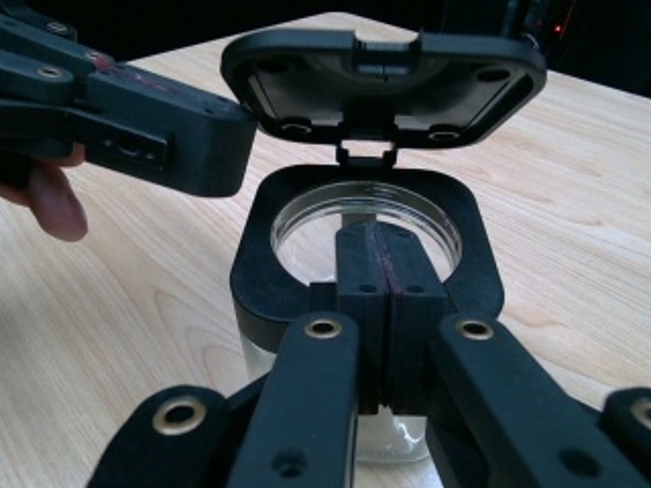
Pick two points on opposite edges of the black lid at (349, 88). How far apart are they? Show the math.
True span: about 7.0 cm
Edge pixels: (227, 84), (534, 95)
Span in the image = sqrt((534 - 227)^2 + (95 - 84)^2) = 307 px
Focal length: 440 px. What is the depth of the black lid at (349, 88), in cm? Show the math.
Depth = focal length * true span / span in the image = 440 * 7.0 / 307 = 10.0 cm
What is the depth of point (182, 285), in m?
0.23
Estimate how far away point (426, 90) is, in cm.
9.7
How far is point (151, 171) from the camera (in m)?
0.11
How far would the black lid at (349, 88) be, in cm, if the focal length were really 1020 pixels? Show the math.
Depth = focal length * true span / span in the image = 1020 * 7.0 / 307 = 23.3 cm
